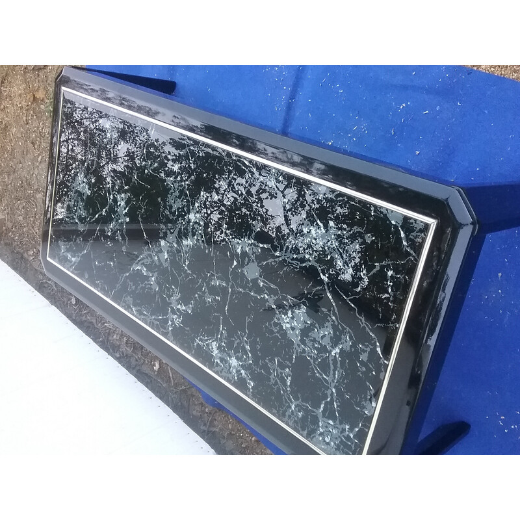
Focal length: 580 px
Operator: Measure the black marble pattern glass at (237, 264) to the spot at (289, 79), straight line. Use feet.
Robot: 2 ft
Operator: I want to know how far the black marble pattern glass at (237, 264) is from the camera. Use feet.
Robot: 4 ft
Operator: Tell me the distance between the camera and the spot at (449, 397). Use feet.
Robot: 5 ft
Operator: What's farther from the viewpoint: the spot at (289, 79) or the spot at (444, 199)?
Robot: the spot at (289, 79)
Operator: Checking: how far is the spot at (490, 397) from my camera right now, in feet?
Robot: 4 ft
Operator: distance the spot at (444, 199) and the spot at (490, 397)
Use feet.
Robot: 2 ft
